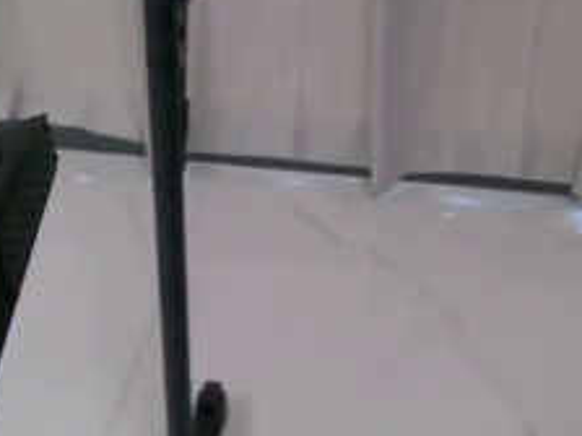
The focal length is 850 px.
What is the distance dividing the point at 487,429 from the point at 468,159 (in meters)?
0.608

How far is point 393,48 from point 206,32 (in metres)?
0.328

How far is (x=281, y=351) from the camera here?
117.8cm

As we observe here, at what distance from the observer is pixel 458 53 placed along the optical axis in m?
1.465

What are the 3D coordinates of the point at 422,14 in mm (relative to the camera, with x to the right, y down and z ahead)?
(227, -351, 1427)

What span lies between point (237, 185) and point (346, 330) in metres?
0.423

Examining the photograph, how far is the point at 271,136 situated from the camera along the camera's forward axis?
5.140 ft

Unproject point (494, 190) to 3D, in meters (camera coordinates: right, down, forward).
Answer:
(0.378, -0.051, 1.547)

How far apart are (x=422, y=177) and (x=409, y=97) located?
6.29 inches

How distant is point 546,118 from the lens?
150.3cm

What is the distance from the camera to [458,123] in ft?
5.001

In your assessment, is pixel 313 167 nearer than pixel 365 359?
No

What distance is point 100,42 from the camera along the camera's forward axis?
1.502 meters

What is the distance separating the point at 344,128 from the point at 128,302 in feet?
1.730

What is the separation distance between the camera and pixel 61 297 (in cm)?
125.1

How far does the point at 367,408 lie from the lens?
3.592ft

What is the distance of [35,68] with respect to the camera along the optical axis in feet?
5.163

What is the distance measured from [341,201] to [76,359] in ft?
1.847

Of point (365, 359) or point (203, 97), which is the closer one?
point (365, 359)

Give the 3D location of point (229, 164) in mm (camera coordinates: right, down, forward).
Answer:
(-110, -101, 1578)
